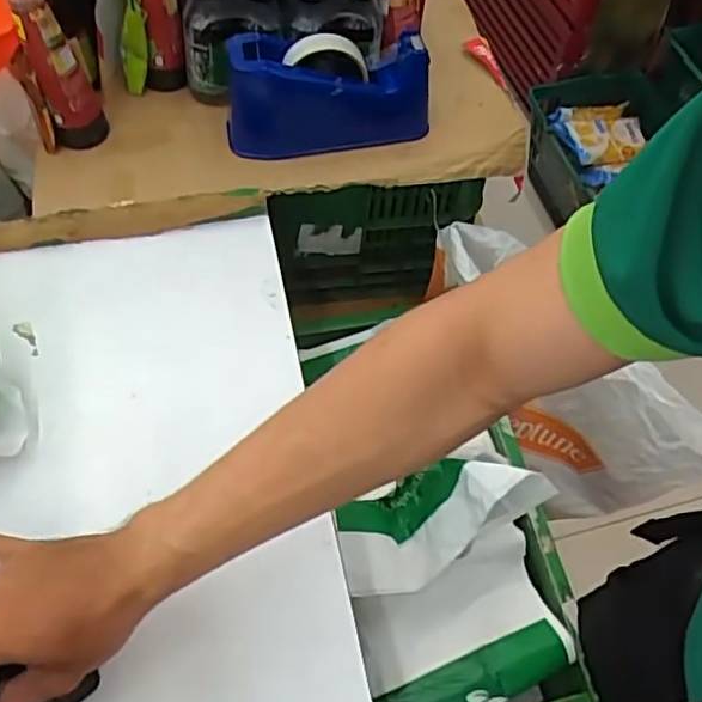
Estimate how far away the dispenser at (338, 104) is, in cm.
71.8
